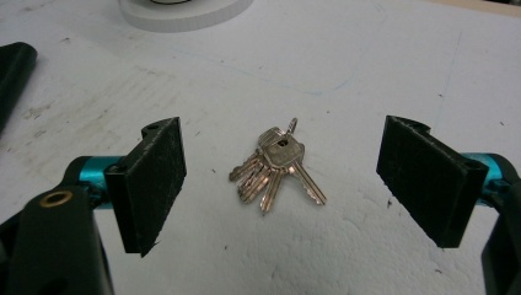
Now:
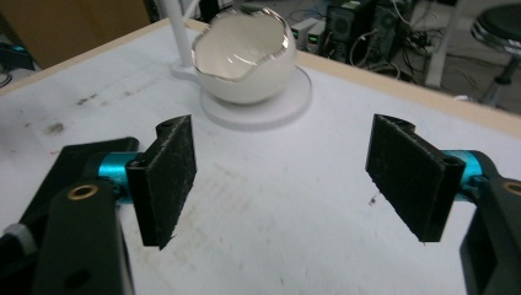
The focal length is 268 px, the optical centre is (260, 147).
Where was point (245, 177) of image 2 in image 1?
[172, 74]
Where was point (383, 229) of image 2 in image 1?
[337, 105]
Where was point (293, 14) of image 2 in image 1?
out of view
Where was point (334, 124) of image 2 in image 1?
[281, 15]
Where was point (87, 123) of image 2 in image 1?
out of view
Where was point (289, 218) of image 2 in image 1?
[224, 107]
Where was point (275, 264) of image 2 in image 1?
[206, 155]
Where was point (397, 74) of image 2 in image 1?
hidden
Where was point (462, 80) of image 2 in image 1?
hidden
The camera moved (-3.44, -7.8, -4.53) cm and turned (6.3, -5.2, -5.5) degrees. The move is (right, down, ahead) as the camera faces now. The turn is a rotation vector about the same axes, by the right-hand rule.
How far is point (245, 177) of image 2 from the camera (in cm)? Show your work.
Same point in image 1: (172, 74)
Lens distortion: small
Corrected for the turn = (172, 74) rotated by (-6.3, 5.2, 5.5) degrees = (206, 100)
Parallax in y = 100 − 177 = -77 px
Pixels from centre = 100 − 147 = -47 px
Depth = (focal length × move down − pixels from centre × move ahead) ÷ parallax = (268 × (-7.8) − (-47) × (-4.53)) ÷ (-77) = (-2090.4 − 212.91) ÷ (-77) = -2303.31 ÷ (-77) = 29.9 cm
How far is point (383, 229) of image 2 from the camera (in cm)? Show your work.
Same point in image 1: (337, 105)
Lens distortion: small
Corrected for the turn = (337, 105) rotated by (-6.3, 5.2, 5.5) degrees = (366, 143)
Parallax in y = 143 − 229 = -86 px
Pixels from centre = 143 − 147 = -4 px
Depth = (focal length × move down − pixels from centre × move ahead) ÷ parallax = (268 × (-7.8) − (-4) × (-4.53)) ÷ (-86) = (-2090.4 − 18.12) ÷ (-86) = -2108.52 ÷ (-86) = 24.5 cm
